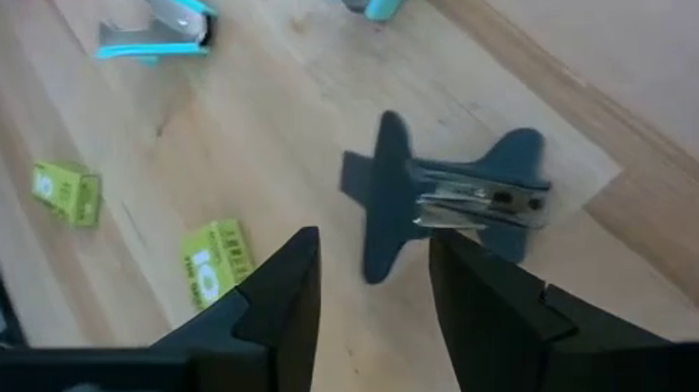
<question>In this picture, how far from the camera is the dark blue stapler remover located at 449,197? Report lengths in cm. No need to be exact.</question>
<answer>11 cm</answer>
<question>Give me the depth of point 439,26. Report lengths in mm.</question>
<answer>133 mm</answer>
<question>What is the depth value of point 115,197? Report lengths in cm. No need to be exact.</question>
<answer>23 cm</answer>
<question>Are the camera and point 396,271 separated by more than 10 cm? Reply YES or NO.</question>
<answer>YES</answer>
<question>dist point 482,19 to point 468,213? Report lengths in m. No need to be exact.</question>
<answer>0.06 m</answer>
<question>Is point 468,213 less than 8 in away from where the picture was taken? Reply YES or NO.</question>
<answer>YES</answer>
